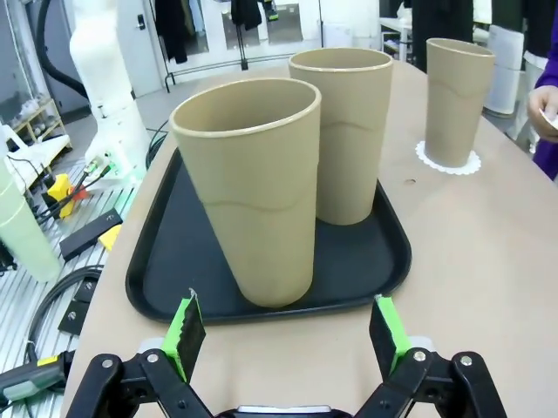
**Question:** How wide must the gripper open to fit around the gripped matte khaki-tan tapered tumbler located at [247, 135] in centimeters? Just the number.
**Answer:** 7.0

**Question:** Depth-wise, the tray cup located at [459, 65] or the gripped matte khaki-tan tapered tumbler located at [247, 135]: which comes first?
**Answer:** gripped matte khaki-tan tapered tumbler

**Question:** what depth is the lacy white coaster located at [472, 167] at
(Unit: centimeters) Just the number.
**Answer:** 36.6

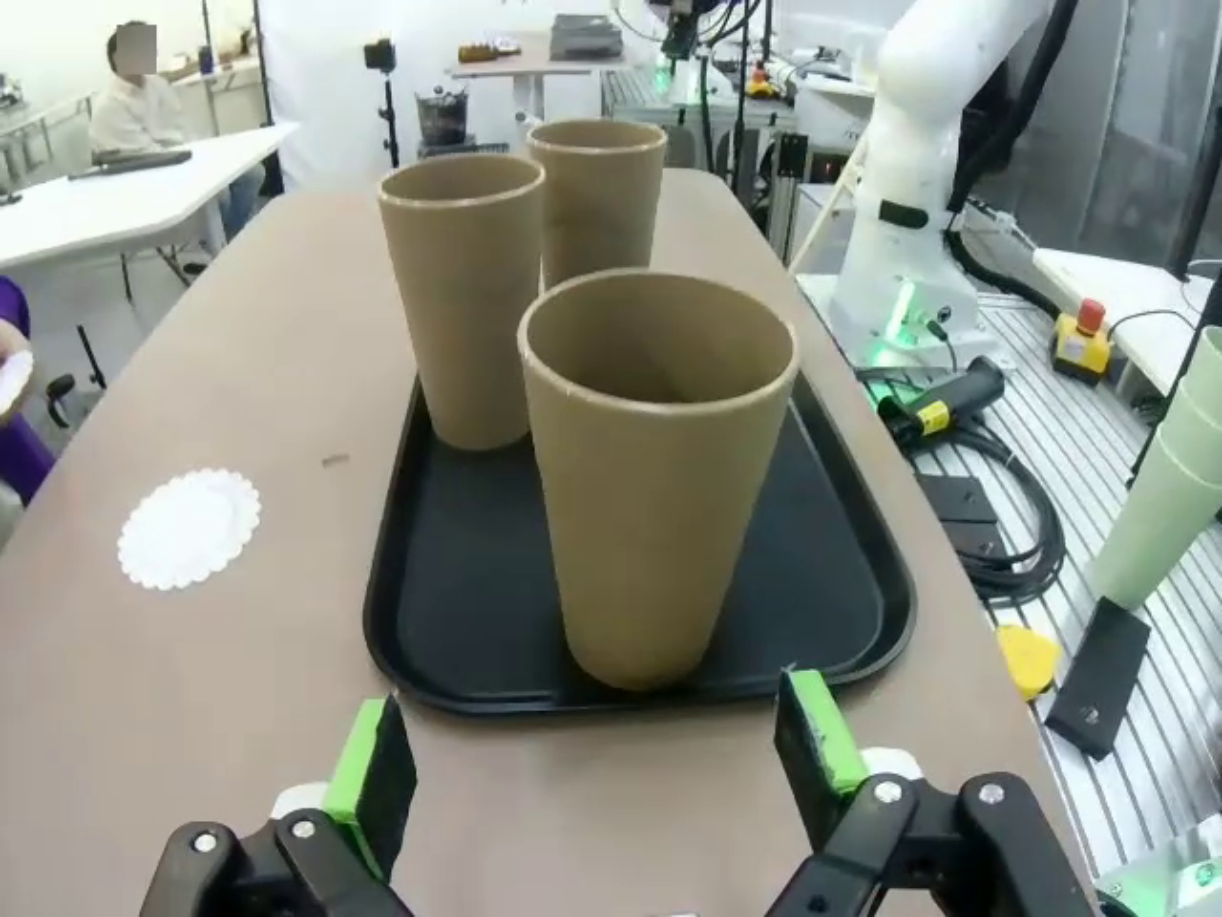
**Question:** Depth-wise, the cup located at [1173, 505] or the gripped matte khaki-tan tapered tumbler located at [659, 373]: which comes first?
**Answer:** gripped matte khaki-tan tapered tumbler

**Question:** what depth is the tray located at [464, 631] at
(Unit: centimeters) Just the number.
**Answer:** 31.1

